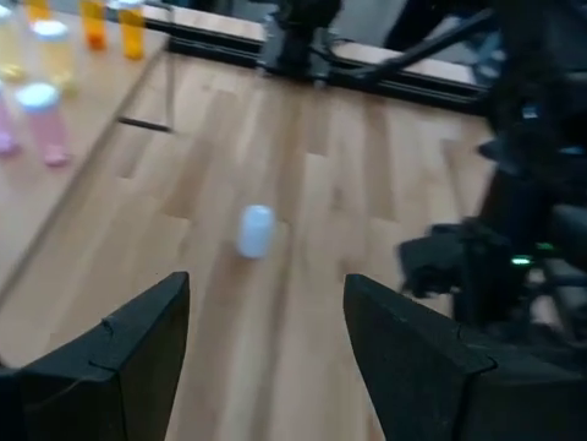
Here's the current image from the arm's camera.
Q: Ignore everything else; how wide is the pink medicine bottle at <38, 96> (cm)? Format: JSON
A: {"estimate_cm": 2.5}
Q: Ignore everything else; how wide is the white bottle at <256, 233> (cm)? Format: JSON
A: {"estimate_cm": 3.7}
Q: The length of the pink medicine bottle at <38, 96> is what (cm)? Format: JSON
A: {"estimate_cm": 6.5}
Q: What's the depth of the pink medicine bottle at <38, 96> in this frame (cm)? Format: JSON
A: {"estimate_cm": 28.4}
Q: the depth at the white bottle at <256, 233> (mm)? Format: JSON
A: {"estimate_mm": 432}
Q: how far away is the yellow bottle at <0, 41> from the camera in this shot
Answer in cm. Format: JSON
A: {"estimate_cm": 36.3}
